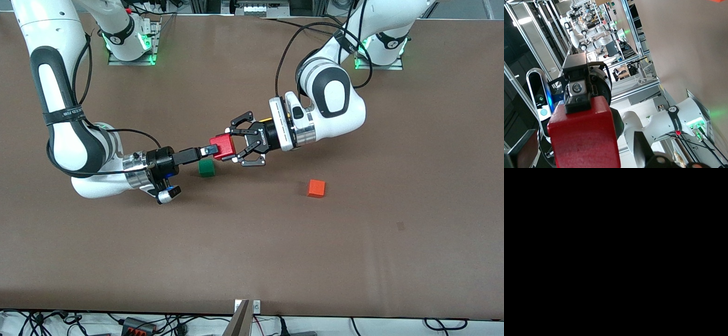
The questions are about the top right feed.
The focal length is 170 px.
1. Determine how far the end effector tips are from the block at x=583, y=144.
From the fingertips, the distance to the block at x=583, y=144 comes to 0.3 in.
